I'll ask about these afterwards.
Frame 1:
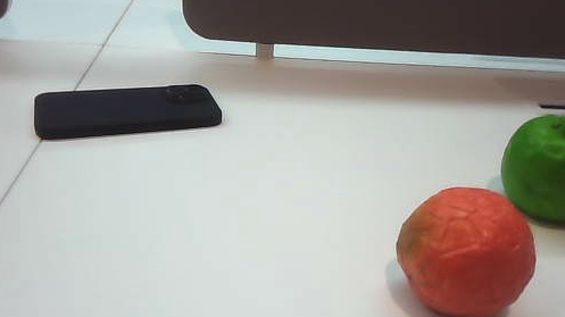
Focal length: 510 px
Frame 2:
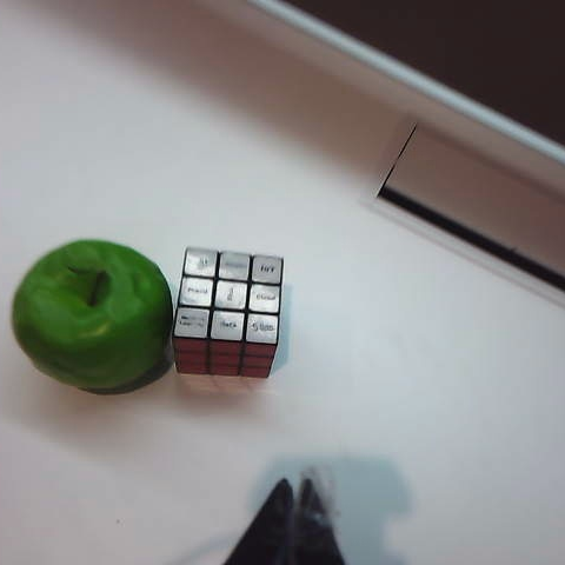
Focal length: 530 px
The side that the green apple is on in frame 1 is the right.
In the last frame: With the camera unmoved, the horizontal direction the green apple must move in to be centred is right.
